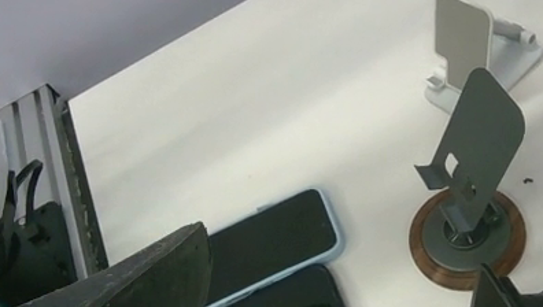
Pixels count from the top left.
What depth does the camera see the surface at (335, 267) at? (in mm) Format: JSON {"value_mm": 492}
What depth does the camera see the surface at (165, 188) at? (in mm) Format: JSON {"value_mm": 626}
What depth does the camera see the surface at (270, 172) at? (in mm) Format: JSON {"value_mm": 583}
